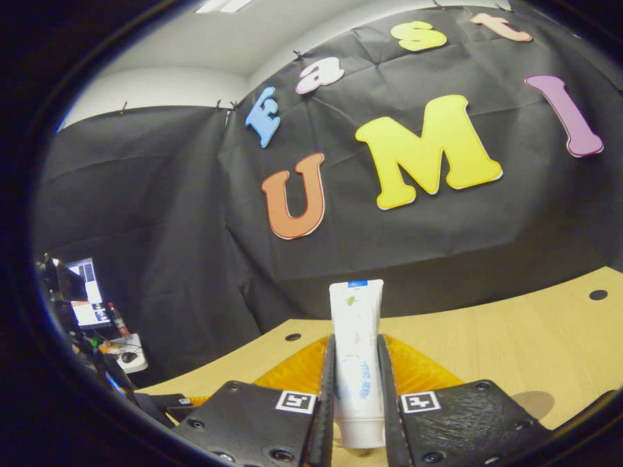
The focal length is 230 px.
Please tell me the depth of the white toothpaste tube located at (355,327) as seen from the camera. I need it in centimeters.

approximately 12.4 cm

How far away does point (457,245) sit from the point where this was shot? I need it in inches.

approximately 18.0 in

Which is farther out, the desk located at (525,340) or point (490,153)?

point (490,153)

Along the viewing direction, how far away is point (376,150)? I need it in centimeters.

approximately 60.6 cm

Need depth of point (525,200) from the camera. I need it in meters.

approximately 0.327 m

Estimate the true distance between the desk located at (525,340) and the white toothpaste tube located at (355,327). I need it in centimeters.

approximately 38.1 cm

